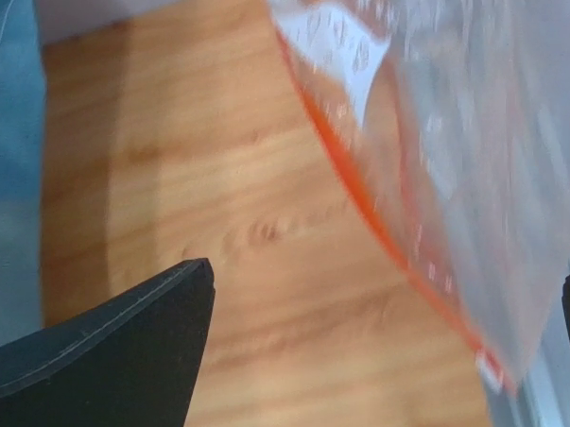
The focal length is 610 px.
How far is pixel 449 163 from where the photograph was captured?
28.7 cm

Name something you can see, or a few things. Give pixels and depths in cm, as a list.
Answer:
- zip-top bag (472, 112): 29.0 cm

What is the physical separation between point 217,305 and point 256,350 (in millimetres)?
31

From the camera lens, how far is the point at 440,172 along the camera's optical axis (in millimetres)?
287

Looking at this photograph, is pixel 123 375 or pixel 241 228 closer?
pixel 123 375

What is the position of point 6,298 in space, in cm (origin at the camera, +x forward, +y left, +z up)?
(29.0, 12.0, -3.7)

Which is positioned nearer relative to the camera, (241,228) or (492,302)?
(492,302)

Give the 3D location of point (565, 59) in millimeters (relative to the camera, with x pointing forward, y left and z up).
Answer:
(283, -139, 76)

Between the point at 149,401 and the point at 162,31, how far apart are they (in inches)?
11.89

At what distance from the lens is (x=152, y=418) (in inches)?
4.78

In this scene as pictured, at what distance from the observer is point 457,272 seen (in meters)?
0.274

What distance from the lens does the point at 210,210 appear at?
333 millimetres

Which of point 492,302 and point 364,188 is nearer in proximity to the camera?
point 492,302

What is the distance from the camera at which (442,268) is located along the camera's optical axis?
0.908 feet

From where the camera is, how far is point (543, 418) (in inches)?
9.79

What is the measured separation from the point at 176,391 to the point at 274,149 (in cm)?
21.0

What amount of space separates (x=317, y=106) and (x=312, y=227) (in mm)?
63

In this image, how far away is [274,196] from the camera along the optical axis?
1.056 feet
